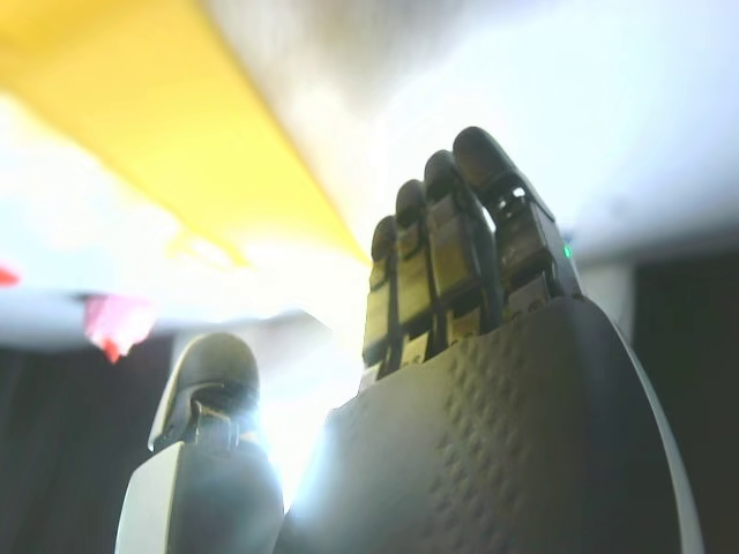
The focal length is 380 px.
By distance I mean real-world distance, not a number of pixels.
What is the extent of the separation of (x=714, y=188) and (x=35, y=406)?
1009 mm

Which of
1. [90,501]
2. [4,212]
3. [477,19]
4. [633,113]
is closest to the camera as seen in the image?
[477,19]

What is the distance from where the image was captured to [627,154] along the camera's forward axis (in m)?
0.230

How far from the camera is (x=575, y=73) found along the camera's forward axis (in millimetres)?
173

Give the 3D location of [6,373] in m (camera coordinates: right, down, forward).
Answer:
(-0.676, 0.138, 0.642)

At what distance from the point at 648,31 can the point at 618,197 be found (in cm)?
14.4

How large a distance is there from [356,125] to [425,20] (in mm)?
61

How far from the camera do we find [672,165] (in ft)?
0.794

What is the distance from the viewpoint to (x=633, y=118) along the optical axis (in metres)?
0.202

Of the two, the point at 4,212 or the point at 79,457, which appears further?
the point at 79,457

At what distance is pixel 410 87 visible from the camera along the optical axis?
17.6 centimetres

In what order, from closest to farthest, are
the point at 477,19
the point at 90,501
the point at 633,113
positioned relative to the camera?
1. the point at 477,19
2. the point at 633,113
3. the point at 90,501

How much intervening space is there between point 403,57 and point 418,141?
5.3 cm

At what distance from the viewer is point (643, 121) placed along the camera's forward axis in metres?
0.204

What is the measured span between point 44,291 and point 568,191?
1.709 feet

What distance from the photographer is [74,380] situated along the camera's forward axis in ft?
2.258

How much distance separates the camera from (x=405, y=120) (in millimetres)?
196

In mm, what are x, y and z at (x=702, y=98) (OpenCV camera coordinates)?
(156, -99, 188)

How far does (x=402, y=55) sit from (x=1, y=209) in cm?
30.0

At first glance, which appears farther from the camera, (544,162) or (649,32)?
(544,162)

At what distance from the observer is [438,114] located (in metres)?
0.194

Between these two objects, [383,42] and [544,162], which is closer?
[383,42]

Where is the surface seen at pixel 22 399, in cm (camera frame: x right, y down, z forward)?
(-66.5, 18.9, 66.1)
